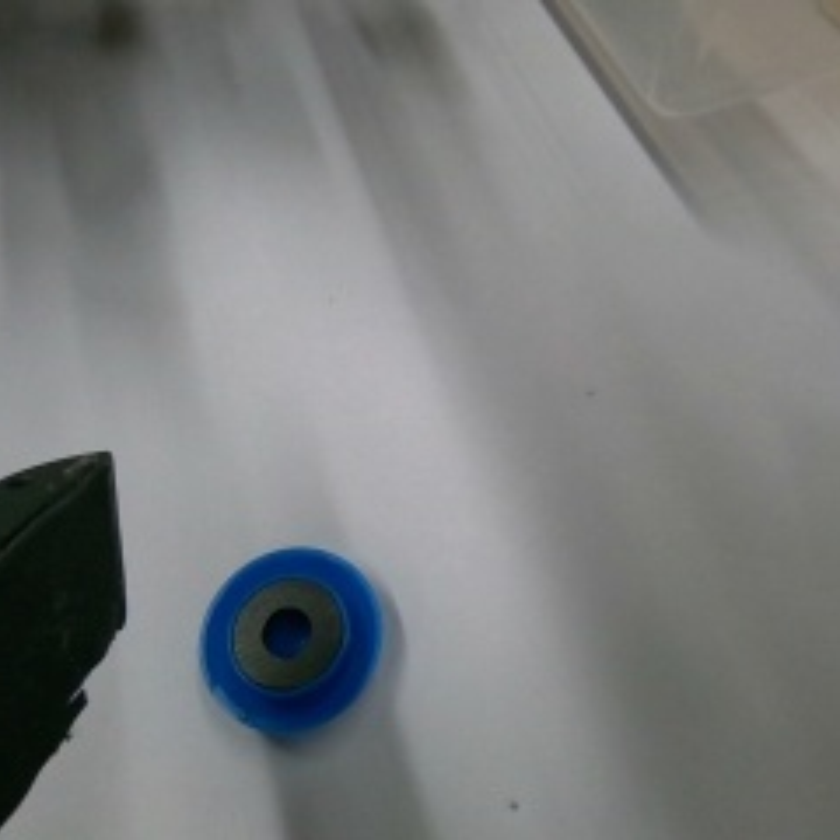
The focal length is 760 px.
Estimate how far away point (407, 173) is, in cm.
18.2
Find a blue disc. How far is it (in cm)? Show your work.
Pixel: (288, 638)
Edges: (225, 705), (359, 571)
Span in pixels = √((359 − 225)² + (705 − 571)²) = 190 px
Physical span ≈ 2.8 cm
Depth = focal length × physical span / span in pixels = 760 × 2.8 / 190 = 11.2 cm
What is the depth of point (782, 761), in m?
0.111
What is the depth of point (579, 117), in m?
0.187
